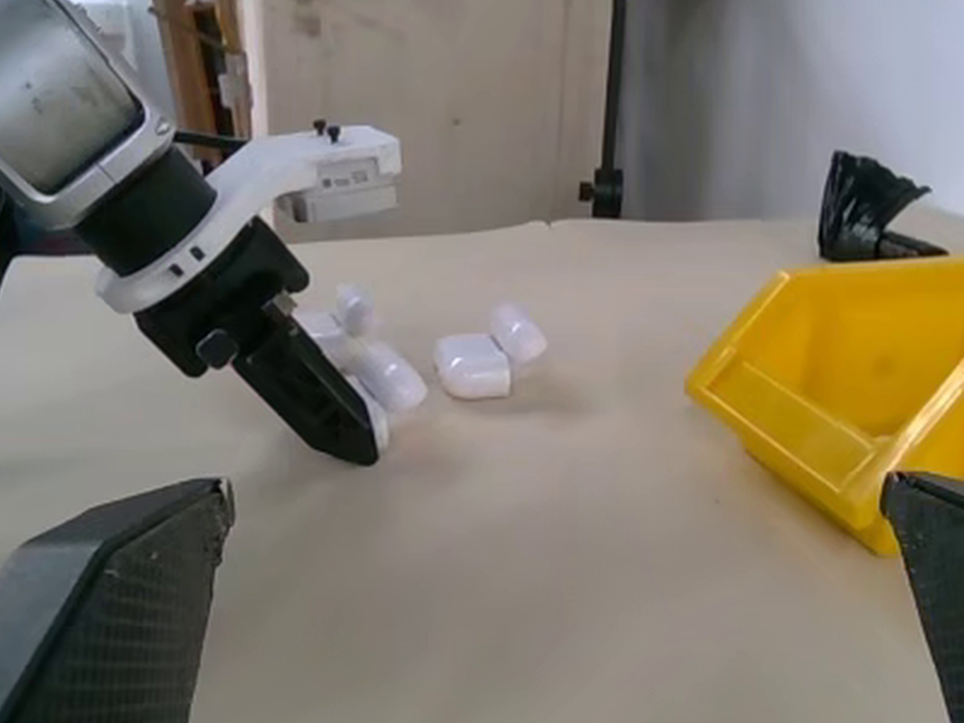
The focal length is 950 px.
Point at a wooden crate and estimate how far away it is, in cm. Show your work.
Position in the image: (431, 59)
Opposite edges: (245, 53), (607, 53)
Apparent size = 607 - 245 = 362 px
Physical size ≈ 39.7 cm
Distance = focal length × physical size / apparent size = 950 × 39.7 / 362 = 104.2 cm
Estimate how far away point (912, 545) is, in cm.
9.9
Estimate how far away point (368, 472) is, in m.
0.395
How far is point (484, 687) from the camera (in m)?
0.273
